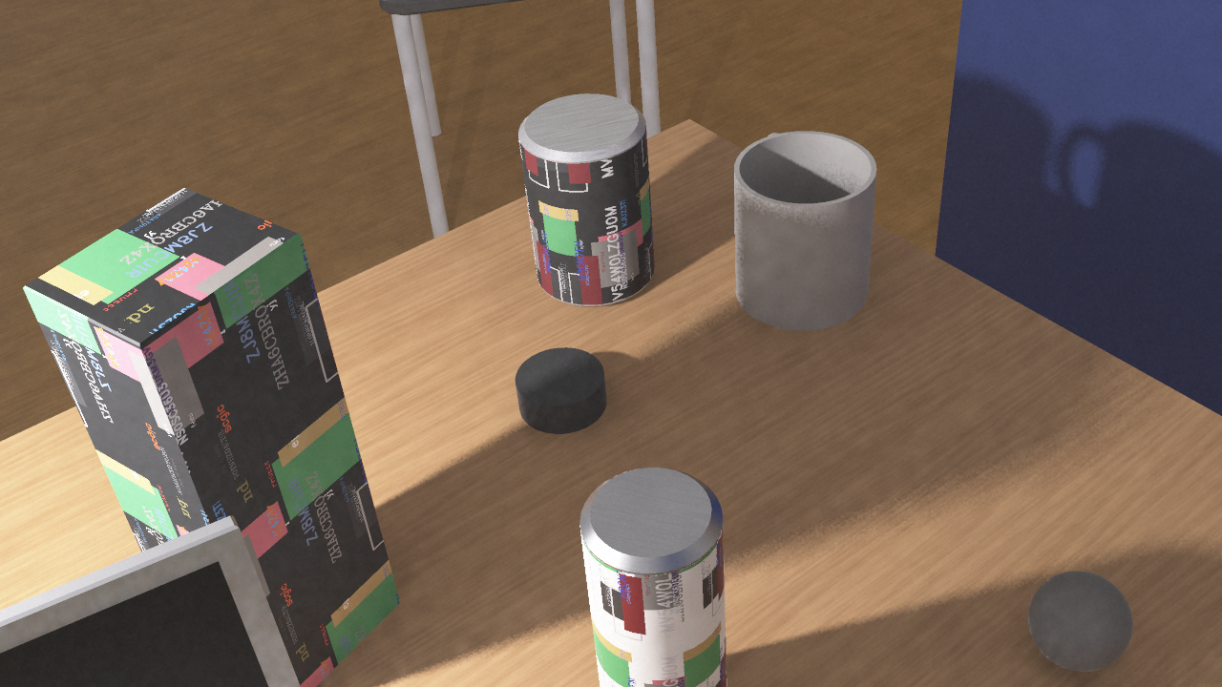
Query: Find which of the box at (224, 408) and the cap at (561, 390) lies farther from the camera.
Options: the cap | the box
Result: the cap
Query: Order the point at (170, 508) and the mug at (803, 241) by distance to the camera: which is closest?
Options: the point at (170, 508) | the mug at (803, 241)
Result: the point at (170, 508)
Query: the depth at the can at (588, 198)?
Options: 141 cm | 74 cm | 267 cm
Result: 74 cm
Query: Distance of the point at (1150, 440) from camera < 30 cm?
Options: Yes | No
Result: No
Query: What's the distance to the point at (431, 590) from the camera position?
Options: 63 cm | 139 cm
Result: 63 cm
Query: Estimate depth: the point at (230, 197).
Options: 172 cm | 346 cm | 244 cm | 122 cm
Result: 244 cm
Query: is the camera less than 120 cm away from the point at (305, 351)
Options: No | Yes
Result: Yes
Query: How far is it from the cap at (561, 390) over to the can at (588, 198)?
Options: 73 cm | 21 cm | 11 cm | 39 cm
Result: 11 cm
